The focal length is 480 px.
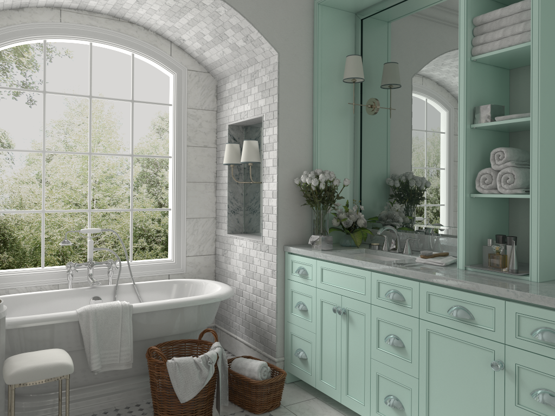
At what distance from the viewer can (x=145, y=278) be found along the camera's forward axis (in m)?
4.63

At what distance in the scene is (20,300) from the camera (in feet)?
12.5

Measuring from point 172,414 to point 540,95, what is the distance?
3086 millimetres

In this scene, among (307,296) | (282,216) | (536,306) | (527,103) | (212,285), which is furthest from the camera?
(212,285)

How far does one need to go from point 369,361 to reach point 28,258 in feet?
24.6

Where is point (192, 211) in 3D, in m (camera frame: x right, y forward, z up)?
(-0.86, 4.88, -0.24)

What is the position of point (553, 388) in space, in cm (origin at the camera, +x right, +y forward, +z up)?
(123, 214, -89)

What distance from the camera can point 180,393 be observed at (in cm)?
308

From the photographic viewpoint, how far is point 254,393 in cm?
341

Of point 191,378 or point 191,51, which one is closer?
point 191,378

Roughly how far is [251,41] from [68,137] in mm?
6159

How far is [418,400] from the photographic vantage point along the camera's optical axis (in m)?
2.78

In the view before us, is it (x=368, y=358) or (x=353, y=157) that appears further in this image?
(x=353, y=157)

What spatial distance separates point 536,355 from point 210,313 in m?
2.47

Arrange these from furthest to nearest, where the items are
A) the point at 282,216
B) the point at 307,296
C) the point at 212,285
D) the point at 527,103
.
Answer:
the point at 212,285
the point at 282,216
the point at 307,296
the point at 527,103

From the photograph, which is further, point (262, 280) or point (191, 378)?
point (262, 280)

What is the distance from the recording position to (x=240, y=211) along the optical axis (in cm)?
485

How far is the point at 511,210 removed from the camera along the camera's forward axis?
10.1 feet

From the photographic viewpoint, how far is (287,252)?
399cm

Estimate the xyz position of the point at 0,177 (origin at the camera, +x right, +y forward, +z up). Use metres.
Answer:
(-4.85, 8.41, 0.18)

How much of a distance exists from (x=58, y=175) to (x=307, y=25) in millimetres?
6522

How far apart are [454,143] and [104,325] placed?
277cm

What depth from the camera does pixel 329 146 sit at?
13.8ft
